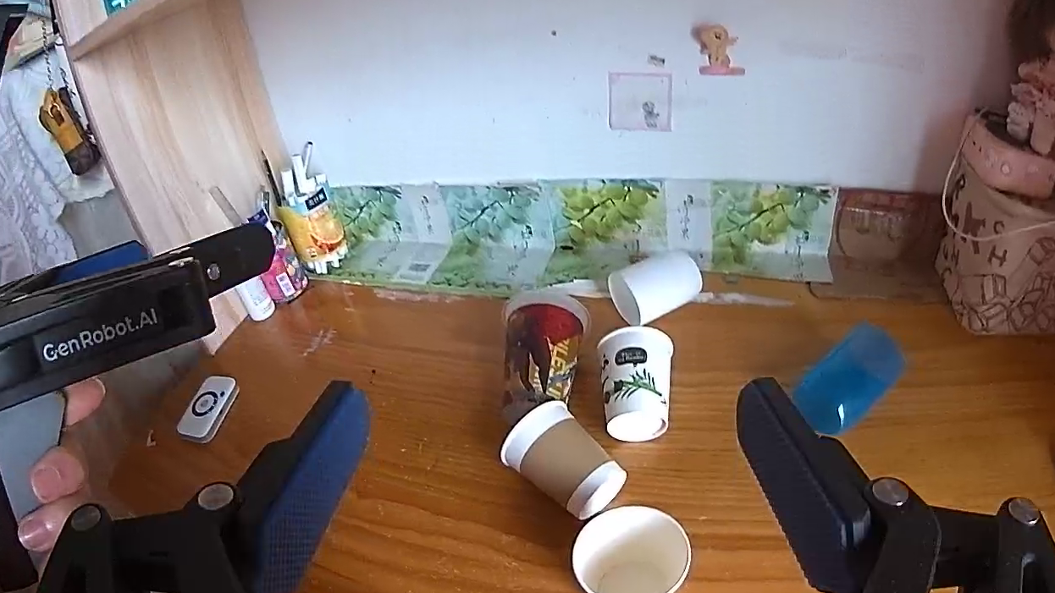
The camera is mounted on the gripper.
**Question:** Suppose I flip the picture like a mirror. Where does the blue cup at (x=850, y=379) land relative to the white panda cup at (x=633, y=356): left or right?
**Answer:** left

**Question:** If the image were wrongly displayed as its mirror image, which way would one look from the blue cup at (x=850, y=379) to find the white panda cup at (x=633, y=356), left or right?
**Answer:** right

